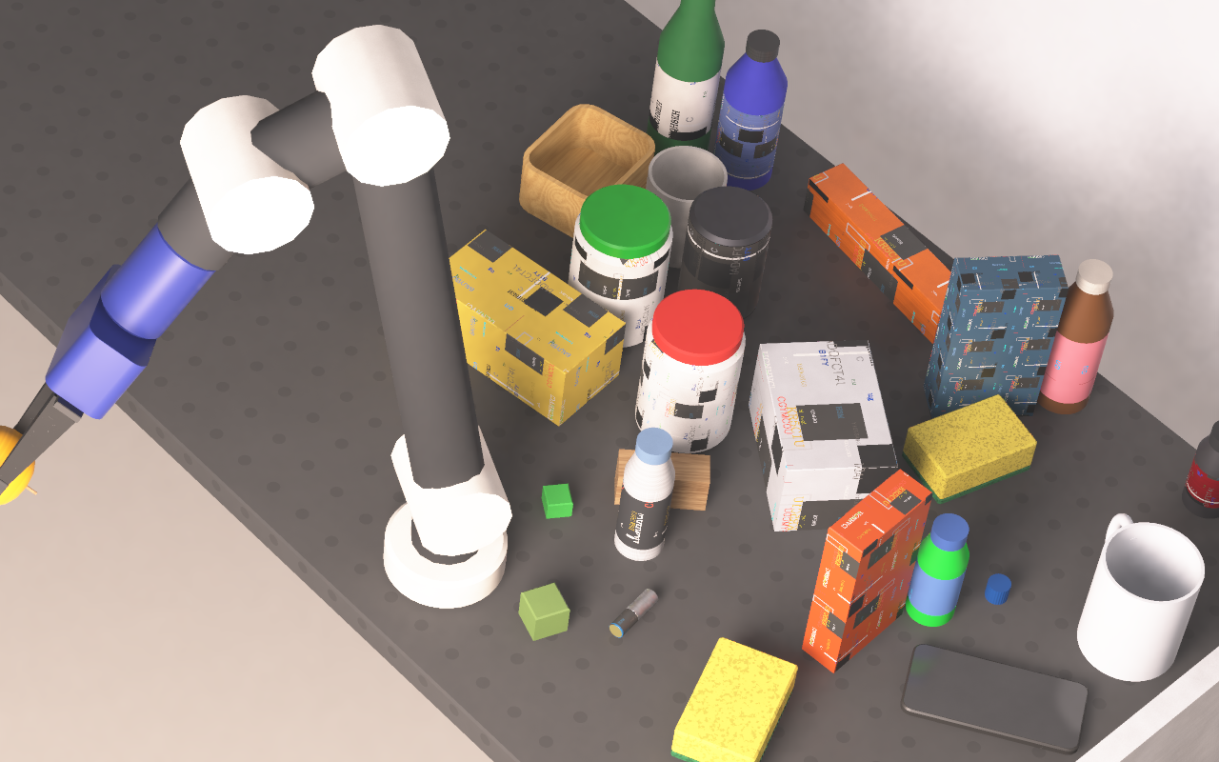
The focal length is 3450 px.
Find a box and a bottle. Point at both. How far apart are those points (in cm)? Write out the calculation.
Box: at (995, 331), depth ≈ 298.0 cm
Bottle: at (1079, 340), depth ≈ 300.7 cm
Gap in the image plane ≈ 7.6 cm
Depth gap = 300.7 - 298.0 = 2.7 cm
Straight-line distance = √(gap in the image plane² + depth gap²) = √(7.6² + 2.7²) = 8.1 cm
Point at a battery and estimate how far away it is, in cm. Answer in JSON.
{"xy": [633, 612], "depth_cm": 287.1}
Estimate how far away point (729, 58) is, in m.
3.74
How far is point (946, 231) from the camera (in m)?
3.61
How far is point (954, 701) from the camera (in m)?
2.85
